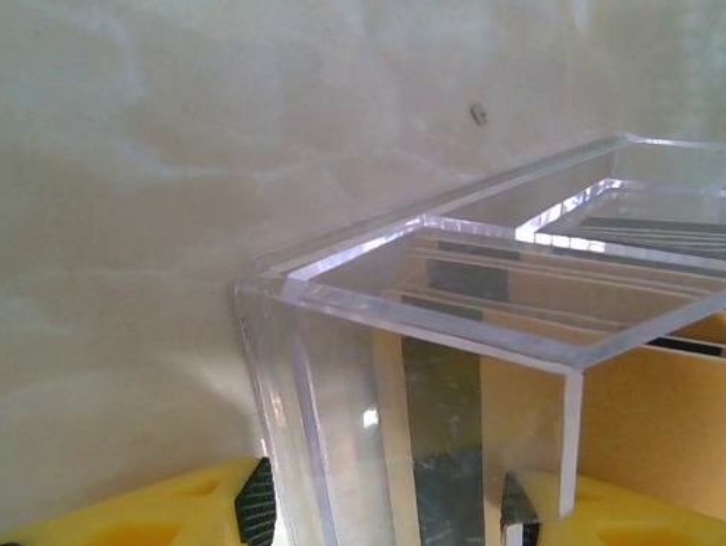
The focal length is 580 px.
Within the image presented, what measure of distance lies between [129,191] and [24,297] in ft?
0.057

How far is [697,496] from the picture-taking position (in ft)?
0.250

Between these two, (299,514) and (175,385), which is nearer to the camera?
(175,385)

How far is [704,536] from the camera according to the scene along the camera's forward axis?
0.065 metres

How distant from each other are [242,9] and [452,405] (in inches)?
2.21

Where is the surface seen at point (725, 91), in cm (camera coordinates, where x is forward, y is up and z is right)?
(15.2, 4.9, 9.8)

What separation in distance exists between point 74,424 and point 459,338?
0.053 metres

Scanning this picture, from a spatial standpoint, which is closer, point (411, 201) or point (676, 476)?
point (676, 476)

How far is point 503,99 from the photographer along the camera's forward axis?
0.344ft

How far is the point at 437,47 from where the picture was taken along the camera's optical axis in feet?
0.305

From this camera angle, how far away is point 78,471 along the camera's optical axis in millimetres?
80

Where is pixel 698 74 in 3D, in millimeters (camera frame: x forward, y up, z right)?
(141, 50, 85)

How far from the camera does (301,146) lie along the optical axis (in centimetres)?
8.4

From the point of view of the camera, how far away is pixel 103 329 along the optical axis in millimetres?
76

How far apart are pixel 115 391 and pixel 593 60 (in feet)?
0.351

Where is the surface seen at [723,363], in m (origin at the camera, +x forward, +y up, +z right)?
(0.068, -0.011, 0.044)

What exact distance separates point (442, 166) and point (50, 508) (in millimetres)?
79

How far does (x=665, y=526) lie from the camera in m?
0.068

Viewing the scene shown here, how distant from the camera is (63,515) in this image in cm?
7.1

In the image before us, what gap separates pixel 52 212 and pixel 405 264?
46 millimetres

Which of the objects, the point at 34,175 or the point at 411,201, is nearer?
the point at 34,175
